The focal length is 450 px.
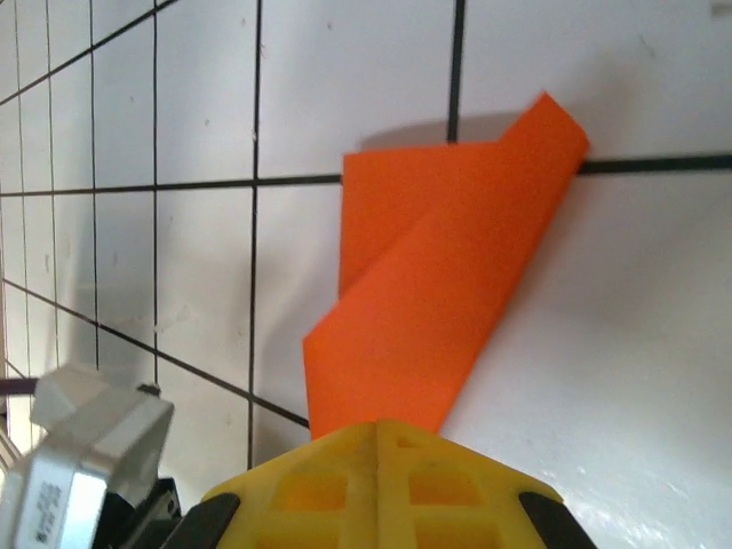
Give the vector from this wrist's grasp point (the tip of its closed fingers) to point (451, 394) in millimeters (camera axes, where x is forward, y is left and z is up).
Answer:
(45, -24, -1)

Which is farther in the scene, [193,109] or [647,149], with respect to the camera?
[193,109]

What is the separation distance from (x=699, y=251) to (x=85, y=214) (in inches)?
15.08

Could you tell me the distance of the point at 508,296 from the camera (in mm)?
126

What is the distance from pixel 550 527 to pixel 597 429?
7.0cm

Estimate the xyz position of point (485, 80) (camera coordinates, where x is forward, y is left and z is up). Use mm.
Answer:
(129, -34, 57)

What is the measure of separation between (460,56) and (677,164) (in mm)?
67

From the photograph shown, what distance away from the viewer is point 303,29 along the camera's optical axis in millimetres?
177

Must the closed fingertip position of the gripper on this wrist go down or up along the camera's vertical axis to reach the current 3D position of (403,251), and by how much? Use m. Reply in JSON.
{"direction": "up", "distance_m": 0.043}

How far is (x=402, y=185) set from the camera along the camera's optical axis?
5.65 inches

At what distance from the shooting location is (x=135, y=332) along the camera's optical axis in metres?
0.296

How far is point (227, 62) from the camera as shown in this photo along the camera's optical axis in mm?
212

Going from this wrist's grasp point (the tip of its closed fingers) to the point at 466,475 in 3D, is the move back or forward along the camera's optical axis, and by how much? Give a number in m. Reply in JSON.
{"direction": "back", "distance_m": 0.023}

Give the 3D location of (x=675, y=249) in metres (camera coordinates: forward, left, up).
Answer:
(0.102, -0.071, 0.007)

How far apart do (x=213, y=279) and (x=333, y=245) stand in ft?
0.288

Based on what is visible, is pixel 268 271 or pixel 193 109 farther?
pixel 193 109

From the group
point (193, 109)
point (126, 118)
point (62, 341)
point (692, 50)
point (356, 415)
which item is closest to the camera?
point (692, 50)

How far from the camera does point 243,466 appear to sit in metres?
0.222

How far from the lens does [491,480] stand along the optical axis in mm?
66

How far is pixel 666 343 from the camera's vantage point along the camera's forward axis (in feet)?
0.341

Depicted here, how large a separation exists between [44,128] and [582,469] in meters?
0.485

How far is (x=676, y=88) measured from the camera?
100 millimetres

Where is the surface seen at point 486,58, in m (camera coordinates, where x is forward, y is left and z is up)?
(0.129, -0.035, 0.063)

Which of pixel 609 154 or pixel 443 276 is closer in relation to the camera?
pixel 609 154

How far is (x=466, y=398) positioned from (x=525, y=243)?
0.169ft

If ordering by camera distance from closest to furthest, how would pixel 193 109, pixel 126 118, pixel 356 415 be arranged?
pixel 356 415
pixel 193 109
pixel 126 118

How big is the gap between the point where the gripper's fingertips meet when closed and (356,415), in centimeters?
6.0
